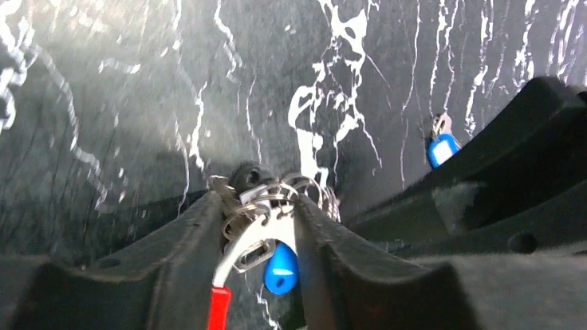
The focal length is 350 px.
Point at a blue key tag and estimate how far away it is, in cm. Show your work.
Location: (443, 147)
Endpoints: (428, 158), (454, 138)
Apparent size = √((454 - 428)² + (158 - 138)²) = 33 px
Physical size ≈ 2.5 cm
Depth = focal length × physical size / apparent size = 350 × 2.5 / 33 = 26.5 cm
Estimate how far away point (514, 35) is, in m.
0.303
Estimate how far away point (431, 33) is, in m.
0.224
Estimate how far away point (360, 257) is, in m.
0.077
